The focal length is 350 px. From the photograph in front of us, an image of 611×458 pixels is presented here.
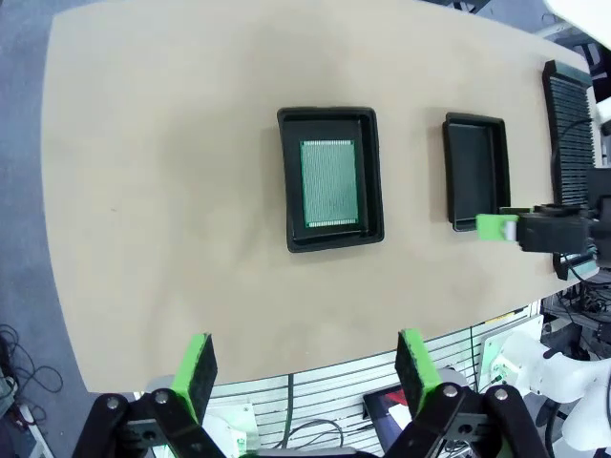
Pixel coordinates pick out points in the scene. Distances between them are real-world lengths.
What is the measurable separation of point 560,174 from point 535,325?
457mm

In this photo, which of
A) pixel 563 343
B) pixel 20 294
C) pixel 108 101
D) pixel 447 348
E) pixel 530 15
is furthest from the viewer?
pixel 563 343

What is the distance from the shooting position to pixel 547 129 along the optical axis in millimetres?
580

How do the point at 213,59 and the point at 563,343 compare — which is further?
the point at 563,343

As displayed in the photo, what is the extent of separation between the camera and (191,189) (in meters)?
0.435

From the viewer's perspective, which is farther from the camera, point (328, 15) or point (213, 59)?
point (328, 15)

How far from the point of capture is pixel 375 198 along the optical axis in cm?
47.4

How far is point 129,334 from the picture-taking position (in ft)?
1.423

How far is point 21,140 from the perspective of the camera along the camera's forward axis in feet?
3.438

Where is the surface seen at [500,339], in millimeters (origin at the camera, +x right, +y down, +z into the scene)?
(509, 278, 767)

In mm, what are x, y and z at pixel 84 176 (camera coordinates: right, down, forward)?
(-300, -77, 394)

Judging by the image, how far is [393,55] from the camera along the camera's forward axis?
48.0 cm

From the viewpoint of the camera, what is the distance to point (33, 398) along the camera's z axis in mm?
1168

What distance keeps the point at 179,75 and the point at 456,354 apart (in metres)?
0.817

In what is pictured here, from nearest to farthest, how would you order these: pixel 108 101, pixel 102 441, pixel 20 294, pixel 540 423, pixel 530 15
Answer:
1. pixel 102 441
2. pixel 108 101
3. pixel 20 294
4. pixel 530 15
5. pixel 540 423

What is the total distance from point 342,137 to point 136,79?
0.994 feet

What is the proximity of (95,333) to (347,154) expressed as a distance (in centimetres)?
45.3

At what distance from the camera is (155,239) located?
0.430 metres

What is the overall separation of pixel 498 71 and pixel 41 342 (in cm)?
186.9

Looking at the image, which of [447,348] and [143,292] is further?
[447,348]

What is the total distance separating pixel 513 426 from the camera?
73 mm

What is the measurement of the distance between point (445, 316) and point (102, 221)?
1.854ft

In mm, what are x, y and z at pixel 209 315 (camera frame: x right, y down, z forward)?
(-135, 116, 461)
